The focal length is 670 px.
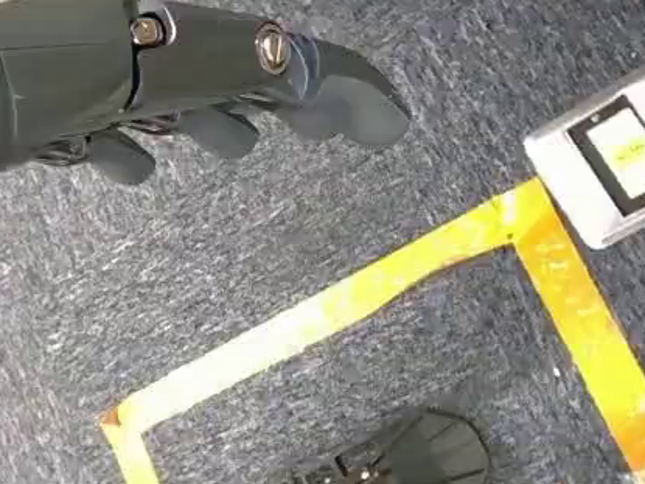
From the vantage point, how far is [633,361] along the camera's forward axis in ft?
1.97

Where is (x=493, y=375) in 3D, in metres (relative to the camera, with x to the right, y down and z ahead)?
(0.153, 0.123, 0.631)

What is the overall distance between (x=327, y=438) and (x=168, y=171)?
344mm

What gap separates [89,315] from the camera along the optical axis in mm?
770

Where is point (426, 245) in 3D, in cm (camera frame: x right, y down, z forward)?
(9.6, 0.4, 66.3)

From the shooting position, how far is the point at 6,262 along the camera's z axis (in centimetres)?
81.7

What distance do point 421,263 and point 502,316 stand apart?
88 mm

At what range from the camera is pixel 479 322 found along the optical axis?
0.64m

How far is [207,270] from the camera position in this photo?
2.390 ft

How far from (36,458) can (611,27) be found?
0.77 meters

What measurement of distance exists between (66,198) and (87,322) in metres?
0.16

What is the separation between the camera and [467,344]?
0.64 meters

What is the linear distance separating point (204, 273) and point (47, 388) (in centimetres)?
26.1

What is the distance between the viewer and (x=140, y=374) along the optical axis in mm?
740

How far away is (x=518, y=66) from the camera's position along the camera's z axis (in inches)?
25.89

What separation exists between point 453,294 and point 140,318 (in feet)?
1.14

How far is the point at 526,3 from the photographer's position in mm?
663

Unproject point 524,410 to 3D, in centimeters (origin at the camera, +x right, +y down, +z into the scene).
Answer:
(17.8, 15.2, 62.1)
